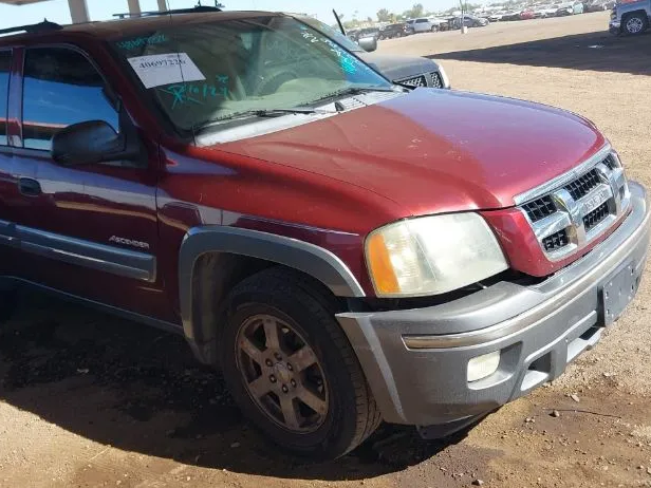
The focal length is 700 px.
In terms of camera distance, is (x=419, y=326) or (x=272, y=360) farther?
(x=272, y=360)

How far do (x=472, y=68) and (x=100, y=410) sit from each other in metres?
17.5

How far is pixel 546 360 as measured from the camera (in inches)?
104

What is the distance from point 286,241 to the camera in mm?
2608

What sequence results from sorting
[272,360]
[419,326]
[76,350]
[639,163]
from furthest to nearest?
[639,163]
[76,350]
[272,360]
[419,326]

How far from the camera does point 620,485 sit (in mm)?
2691

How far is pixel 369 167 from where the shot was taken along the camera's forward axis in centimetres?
267

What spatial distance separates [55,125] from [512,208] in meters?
2.41

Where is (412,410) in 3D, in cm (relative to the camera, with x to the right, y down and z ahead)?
(32, 61, 257)

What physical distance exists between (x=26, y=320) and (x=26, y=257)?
46.6 inches

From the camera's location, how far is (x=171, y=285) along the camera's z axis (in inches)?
126

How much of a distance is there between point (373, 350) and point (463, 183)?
690mm

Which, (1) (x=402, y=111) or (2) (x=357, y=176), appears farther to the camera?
(1) (x=402, y=111)

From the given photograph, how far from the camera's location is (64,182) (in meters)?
3.55

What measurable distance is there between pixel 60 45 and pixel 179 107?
0.90 metres

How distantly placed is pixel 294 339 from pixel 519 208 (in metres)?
1.02

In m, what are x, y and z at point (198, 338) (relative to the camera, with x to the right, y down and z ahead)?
(-0.58, 0.43, 3.16)

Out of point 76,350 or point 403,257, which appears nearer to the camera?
point 403,257

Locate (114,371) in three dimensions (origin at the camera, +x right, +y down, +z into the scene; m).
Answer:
(-1.24, 0.75, 4.07)

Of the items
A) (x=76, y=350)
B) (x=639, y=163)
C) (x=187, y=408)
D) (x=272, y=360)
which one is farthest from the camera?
(x=639, y=163)

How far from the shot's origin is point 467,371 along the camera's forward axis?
2470 millimetres

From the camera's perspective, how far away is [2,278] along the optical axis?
172 inches

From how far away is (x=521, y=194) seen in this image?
2586 mm
